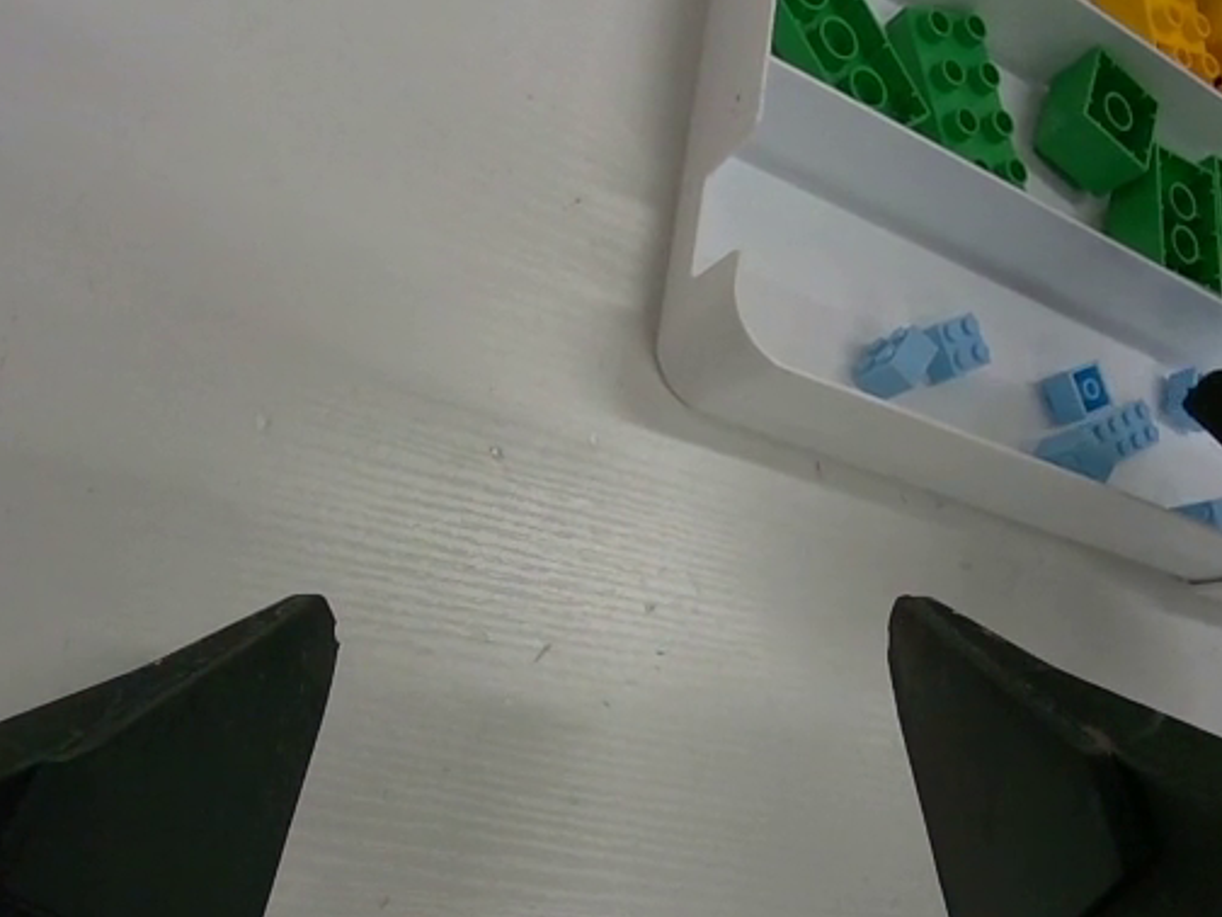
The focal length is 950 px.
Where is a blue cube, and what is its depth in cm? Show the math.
Location: (1072, 391)
Opposite edges: (1045, 405), (1107, 384)
Size in pixels = sqrt((1107 - 1045)**2 + (405 - 384)**2) = 65 px
True size ~ 2.1 cm
Distance = focal length * true size / size in pixels = 950 * 2.1 / 65 = 30.7 cm
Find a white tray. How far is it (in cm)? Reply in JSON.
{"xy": [830, 226], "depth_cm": 26.5}
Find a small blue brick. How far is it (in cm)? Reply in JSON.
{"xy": [893, 365], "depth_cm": 24.6}
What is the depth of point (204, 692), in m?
0.11
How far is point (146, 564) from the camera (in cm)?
17.4
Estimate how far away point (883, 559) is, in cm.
25.7
